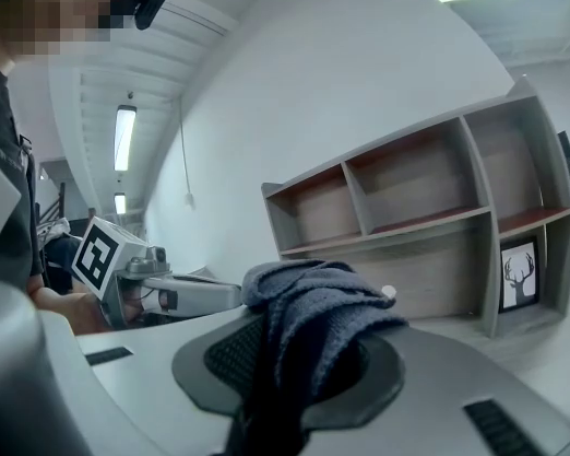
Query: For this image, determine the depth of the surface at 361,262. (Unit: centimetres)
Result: 54.0 cm.
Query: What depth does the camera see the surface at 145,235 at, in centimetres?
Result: 377.2 cm.
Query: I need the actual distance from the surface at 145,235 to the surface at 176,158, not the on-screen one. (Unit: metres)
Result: 3.536 m.
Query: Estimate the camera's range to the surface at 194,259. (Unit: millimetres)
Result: 1525 mm.
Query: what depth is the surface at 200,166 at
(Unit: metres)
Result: 1.208 m.
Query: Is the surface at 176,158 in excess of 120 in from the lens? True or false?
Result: False.
